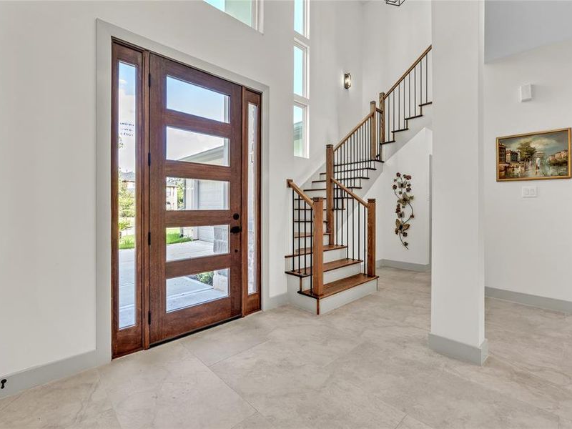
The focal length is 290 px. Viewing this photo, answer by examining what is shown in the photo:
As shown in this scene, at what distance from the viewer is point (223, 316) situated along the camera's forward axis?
9.95 ft

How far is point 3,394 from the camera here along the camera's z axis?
1.85m

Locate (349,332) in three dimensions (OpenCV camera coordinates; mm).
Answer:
(619, 1152, 2773)

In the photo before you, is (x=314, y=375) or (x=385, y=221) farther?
(x=385, y=221)

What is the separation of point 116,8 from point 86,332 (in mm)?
2539

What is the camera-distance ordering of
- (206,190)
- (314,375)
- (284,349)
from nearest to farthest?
(314,375)
(284,349)
(206,190)

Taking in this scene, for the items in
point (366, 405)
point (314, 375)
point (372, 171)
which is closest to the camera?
point (366, 405)

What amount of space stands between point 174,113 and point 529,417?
3.38 m

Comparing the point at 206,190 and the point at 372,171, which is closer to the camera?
the point at 206,190

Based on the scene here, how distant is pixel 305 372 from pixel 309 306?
1250 millimetres

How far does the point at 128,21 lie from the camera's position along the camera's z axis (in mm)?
2349

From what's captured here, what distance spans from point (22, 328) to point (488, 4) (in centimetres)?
470

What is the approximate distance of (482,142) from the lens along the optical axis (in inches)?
86.8

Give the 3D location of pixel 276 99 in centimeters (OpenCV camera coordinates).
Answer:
(-11, -140, 348)

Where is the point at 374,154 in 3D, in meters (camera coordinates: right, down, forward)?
(1.68, -1.15, 5.38)

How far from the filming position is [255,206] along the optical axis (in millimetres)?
3312

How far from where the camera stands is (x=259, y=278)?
3.34 m

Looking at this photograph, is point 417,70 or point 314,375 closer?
point 314,375

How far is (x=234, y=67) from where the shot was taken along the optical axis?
307 cm

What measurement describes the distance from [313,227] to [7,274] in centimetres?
262

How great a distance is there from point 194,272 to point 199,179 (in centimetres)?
92

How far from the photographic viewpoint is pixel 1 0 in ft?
6.07

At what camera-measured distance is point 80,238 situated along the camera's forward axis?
2.14 metres
